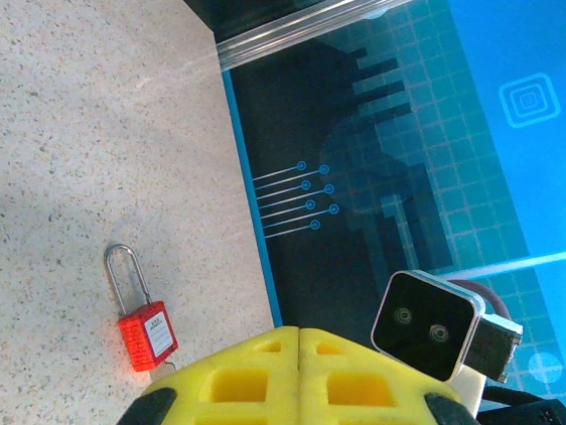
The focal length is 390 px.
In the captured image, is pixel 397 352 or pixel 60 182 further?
pixel 60 182

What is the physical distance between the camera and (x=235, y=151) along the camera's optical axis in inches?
26.29

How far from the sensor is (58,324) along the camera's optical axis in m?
0.268

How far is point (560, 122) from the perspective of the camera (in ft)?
1.921

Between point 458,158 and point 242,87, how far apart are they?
0.422 metres

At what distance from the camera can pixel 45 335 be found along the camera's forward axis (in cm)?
25.8

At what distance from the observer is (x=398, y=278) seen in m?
0.192

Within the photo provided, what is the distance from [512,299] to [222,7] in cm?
66.5

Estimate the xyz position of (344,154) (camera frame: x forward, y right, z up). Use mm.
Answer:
(690, 110, 103)

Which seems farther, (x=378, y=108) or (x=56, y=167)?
(x=378, y=108)

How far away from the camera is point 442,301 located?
0.589 feet

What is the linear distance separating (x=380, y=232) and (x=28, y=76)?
0.527 m

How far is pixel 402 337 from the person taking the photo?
0.185 m

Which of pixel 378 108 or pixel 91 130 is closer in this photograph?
pixel 91 130

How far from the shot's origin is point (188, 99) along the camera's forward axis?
1.804ft

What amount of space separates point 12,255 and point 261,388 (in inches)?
9.64

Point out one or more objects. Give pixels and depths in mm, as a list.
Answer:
- red padlock [144, 328]: 317 mm

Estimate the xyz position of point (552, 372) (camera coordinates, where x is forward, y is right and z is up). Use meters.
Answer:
(0.565, 0.397, -0.235)
